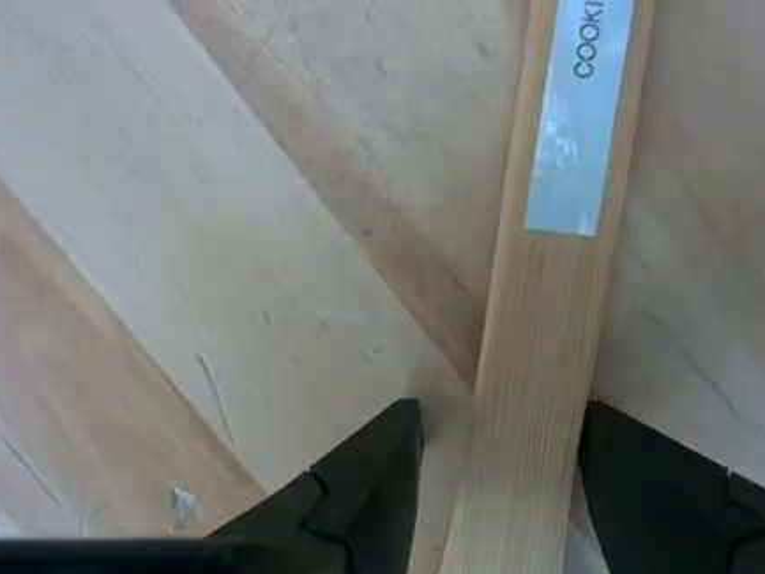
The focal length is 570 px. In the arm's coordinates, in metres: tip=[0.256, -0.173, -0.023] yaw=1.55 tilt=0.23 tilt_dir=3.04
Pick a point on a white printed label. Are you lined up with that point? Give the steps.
White printed label: pixel (594, 67)
Spot straight below the gripper: (501, 423)
Gap right in the image ≈ 0.015 m
Gap up in the image ≈ 0.062 m
Image right, in the arm's axes = (cos(yaw), sin(yaw)) = (cos(1.55), sin(1.55)) = (0.021, 1.000)
Image up, in the arm's axes = (-sin(yaw), cos(yaw)) = (-1.000, 0.021)
Move = gap right · image right + gap up · image up = 0.015 · (0.021, 1.000) + 0.062 · (-1.000, 0.021) = (-0.062, 0.016) m
New position = tip + move = (0.256, -0.173) + (-0.062, 0.016) = (0.194, -0.157) m
Distance to move = √((-0.062)² + 0.016²) = 0.064 m
Lined up (within 0.02 m)? 0.064 ≥ 0.02, so no
